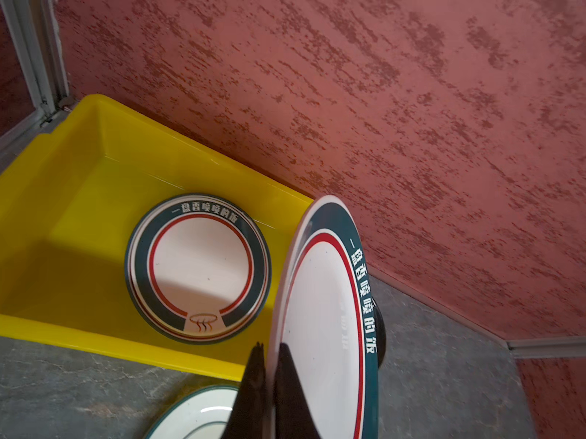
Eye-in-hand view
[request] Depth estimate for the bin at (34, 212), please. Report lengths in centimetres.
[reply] 22.4 cm
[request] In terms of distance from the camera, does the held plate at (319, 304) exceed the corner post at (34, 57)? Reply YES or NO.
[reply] NO
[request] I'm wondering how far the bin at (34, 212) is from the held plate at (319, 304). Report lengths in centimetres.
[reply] 29.0 cm
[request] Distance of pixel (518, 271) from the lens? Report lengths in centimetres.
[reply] 50.7 cm
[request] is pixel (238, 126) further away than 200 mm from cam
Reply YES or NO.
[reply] YES
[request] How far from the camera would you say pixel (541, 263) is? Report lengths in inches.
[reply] 18.8 in
